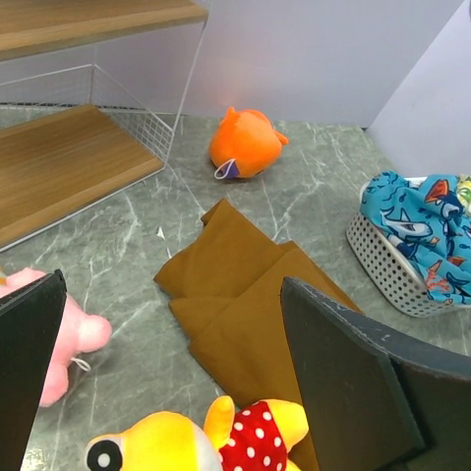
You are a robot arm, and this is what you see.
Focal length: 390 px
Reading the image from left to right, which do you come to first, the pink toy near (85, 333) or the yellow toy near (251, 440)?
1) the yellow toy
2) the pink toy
2) the pink toy
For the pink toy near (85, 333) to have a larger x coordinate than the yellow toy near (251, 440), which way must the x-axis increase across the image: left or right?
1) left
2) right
1) left
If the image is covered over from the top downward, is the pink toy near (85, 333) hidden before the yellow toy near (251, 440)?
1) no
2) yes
2) yes
